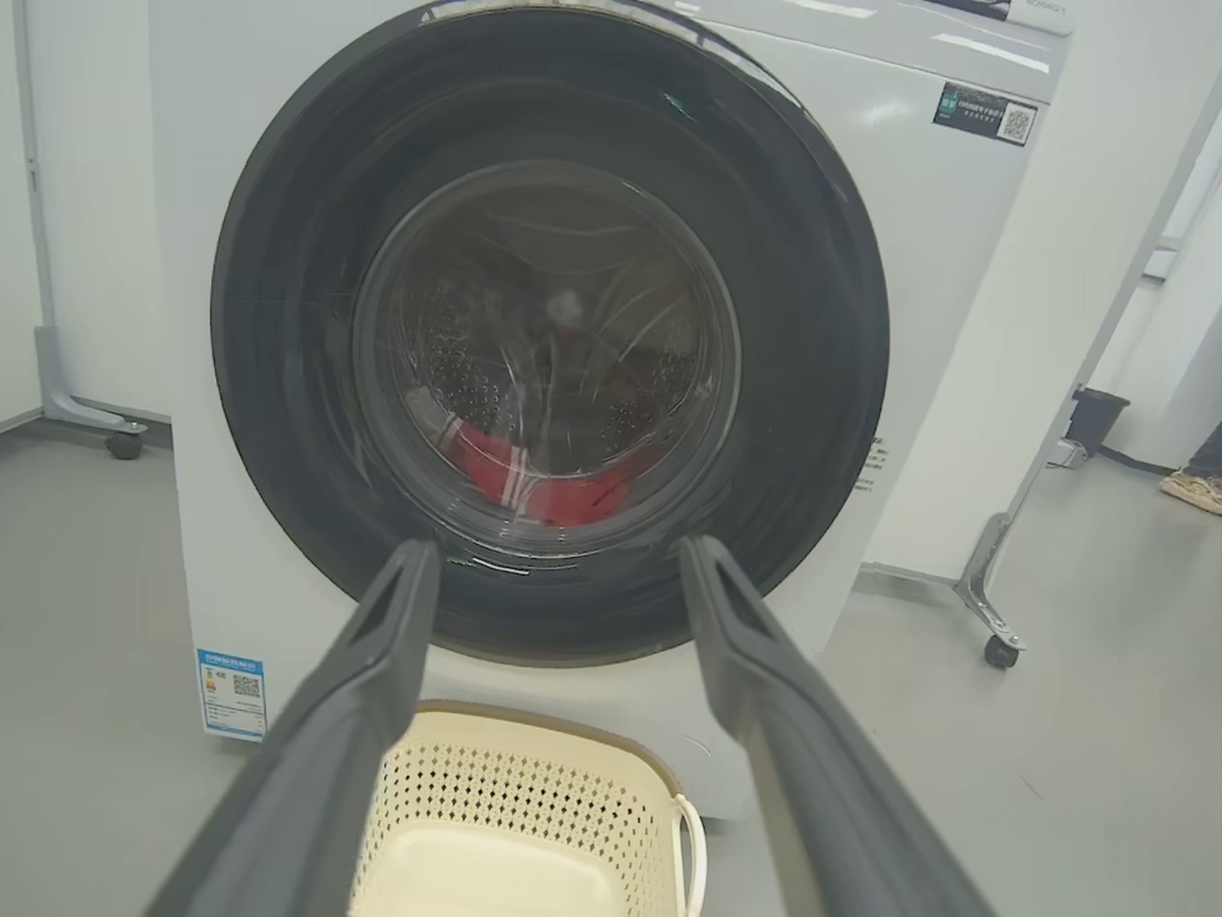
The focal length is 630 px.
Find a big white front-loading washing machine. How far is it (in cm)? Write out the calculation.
Location: (561, 231)
Endpoints: (175, 408), (927, 408)
Size in pixels = 927 - 175 = 752 px
True size ~ 57.4 cm
Depth = focal length * true size / size in pixels = 630 * 57.4 / 752 = 48.1 cm
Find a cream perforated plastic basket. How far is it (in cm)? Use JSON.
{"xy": [527, 819], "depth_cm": 60.6}
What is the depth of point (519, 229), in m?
0.46
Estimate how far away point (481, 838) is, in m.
0.60
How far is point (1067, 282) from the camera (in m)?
0.96
